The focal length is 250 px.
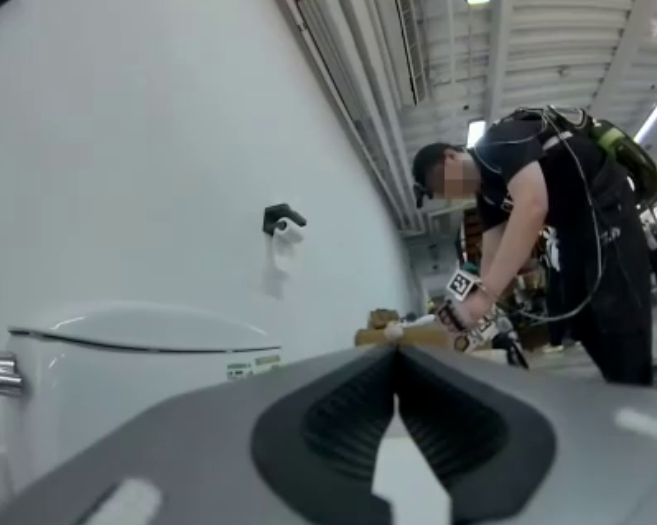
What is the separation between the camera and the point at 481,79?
1825mm

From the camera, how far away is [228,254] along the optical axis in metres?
0.789

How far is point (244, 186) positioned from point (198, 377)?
2.398 feet

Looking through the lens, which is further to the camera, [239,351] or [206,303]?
[206,303]

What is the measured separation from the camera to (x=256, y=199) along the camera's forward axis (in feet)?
3.084

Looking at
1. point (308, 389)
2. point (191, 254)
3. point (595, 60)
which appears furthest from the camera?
point (595, 60)

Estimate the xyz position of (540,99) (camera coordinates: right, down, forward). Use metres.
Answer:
(2.499, -1.935, 1.868)

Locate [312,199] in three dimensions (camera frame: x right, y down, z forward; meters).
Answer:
(-0.100, -0.351, 1.392)

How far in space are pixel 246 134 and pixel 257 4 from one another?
0.866 metres

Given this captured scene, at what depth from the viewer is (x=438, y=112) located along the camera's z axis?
2297 millimetres

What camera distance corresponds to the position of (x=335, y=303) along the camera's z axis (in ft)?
4.807

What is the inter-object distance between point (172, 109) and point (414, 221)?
12.298 ft

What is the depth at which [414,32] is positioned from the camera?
136.0 centimetres

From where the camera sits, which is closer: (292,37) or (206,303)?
(206,303)

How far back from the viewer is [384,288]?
8.403 ft

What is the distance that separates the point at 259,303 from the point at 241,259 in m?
0.168

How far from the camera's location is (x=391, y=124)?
2.154m

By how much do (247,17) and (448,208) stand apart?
3495 millimetres

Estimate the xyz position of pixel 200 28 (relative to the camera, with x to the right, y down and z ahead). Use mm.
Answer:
(-515, -788, 636)

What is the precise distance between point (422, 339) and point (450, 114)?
8.305 feet

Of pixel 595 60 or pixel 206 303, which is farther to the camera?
pixel 595 60

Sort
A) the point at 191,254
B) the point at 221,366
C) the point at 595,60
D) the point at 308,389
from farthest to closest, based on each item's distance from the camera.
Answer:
1. the point at 595,60
2. the point at 191,254
3. the point at 221,366
4. the point at 308,389

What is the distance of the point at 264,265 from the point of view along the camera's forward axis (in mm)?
945
